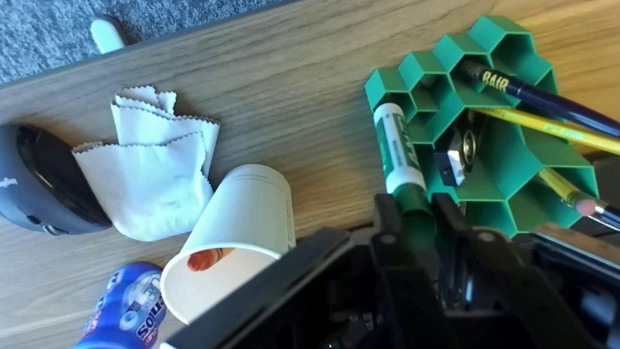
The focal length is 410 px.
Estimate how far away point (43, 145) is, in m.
0.294
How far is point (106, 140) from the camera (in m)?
0.307
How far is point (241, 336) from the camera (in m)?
0.085
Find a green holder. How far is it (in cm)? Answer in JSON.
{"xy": [510, 205], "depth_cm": 25.9}
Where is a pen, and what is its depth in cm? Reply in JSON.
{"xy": [537, 97], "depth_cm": 21.8}
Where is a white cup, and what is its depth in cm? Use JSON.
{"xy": [246, 222], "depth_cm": 24.9}
